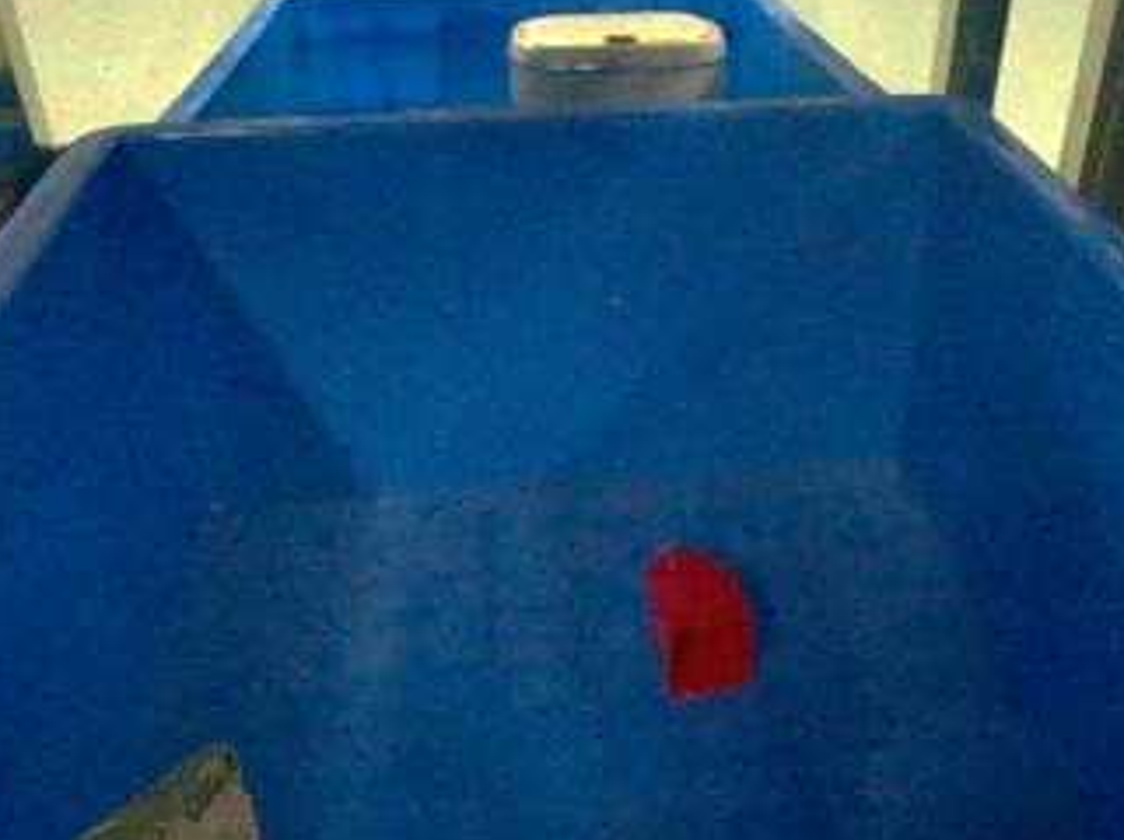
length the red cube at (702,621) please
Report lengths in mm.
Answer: About 56 mm.
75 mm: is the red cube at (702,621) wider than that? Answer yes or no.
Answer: No.
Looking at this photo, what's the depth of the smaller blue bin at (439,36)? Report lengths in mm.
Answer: About 970 mm.
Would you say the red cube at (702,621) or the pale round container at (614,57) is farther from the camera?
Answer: The pale round container.
